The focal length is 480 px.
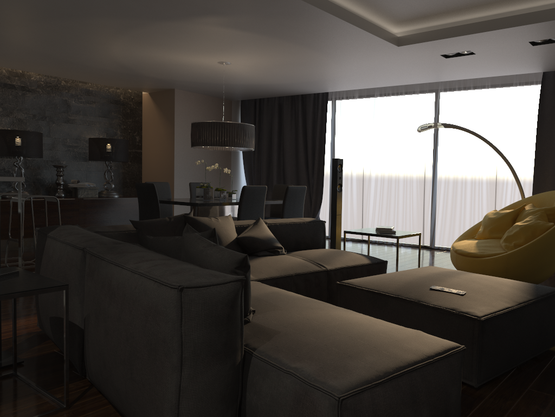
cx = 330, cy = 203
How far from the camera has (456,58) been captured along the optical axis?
5.59m

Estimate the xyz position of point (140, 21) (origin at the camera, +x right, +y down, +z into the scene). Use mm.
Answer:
(-1802, -1724, 4531)

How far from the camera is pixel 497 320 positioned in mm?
2478

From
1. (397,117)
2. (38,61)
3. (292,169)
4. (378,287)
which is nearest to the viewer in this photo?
(378,287)

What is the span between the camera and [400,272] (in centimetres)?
329

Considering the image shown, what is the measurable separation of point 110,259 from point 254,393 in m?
0.93

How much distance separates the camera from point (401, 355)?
178 cm

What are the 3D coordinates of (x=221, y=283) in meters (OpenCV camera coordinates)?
(-0.39, 0.28, 1.71)

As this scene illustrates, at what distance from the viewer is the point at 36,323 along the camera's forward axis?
3.31 m

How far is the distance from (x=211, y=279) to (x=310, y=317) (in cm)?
59

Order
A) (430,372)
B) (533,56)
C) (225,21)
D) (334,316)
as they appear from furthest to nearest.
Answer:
(533,56) > (225,21) > (334,316) > (430,372)

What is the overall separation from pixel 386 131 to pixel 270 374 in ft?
21.2

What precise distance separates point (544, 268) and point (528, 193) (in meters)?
2.65

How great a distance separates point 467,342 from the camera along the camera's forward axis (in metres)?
2.41

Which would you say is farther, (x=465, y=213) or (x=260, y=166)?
(x=260, y=166)

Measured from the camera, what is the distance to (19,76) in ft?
22.9

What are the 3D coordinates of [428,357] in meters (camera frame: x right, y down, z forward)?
(0.38, 0.58, 1.81)

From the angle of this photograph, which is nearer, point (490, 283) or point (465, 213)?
point (490, 283)

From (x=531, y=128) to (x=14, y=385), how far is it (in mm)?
6466

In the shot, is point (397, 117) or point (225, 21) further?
point (397, 117)

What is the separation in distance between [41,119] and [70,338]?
235 inches

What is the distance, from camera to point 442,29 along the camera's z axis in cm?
484

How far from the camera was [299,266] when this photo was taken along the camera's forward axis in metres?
3.47
